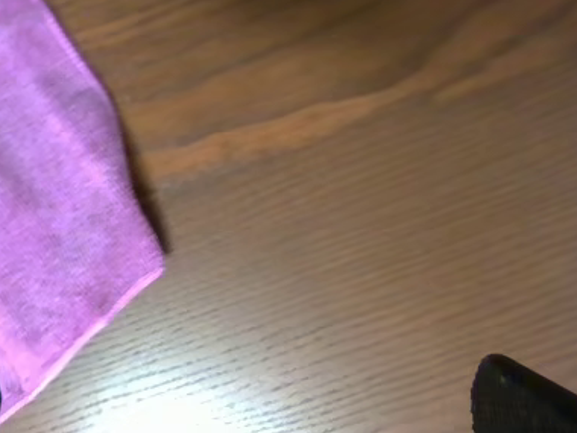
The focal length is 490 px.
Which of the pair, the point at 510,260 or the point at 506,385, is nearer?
the point at 506,385

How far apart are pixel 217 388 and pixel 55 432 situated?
87mm

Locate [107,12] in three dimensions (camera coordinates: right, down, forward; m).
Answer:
(-0.088, -0.099, 0.229)

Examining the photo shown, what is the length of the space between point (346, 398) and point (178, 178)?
0.139 metres

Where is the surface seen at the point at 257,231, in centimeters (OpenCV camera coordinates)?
(-1.6, 0.7, 24.3)

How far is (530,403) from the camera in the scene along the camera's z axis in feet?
0.261

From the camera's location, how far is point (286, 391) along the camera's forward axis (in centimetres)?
25.0

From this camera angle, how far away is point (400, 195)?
0.814 feet

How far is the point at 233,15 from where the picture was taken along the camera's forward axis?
0.234 m

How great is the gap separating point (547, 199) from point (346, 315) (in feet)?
0.369

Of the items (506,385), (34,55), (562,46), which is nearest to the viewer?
(506,385)

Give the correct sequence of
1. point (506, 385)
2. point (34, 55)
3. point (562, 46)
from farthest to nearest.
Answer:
1. point (562, 46)
2. point (34, 55)
3. point (506, 385)

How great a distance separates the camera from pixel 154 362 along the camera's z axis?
0.796ft

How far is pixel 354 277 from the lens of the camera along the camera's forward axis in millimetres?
249

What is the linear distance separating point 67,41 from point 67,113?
0.035m

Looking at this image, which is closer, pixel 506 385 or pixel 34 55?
pixel 506 385

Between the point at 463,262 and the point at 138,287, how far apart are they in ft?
0.522

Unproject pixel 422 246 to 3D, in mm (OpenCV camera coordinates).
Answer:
(65, 15, 251)

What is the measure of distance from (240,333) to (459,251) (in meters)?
0.115

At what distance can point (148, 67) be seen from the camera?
0.762 feet

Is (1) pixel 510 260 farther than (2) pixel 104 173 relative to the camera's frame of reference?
Yes

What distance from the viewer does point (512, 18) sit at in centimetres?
24.7

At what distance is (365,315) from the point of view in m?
0.251
